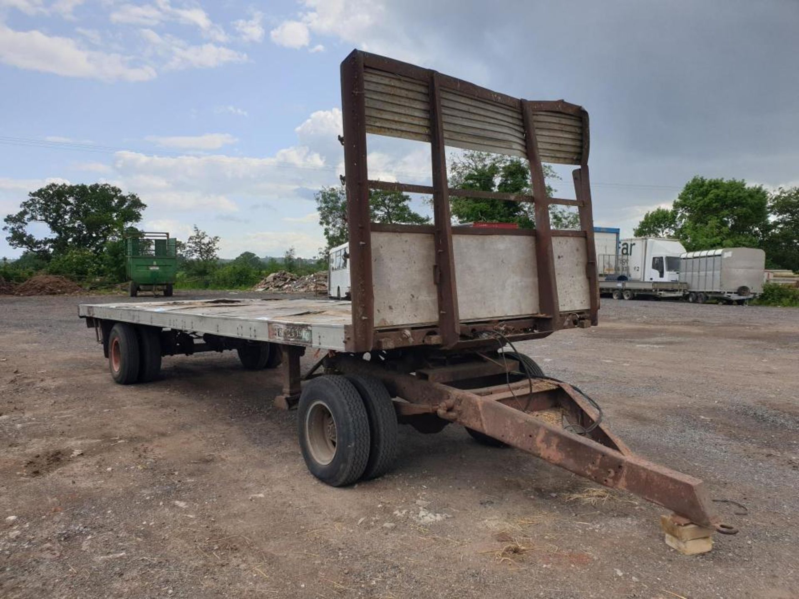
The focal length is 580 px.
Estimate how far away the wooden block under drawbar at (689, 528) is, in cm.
314.1
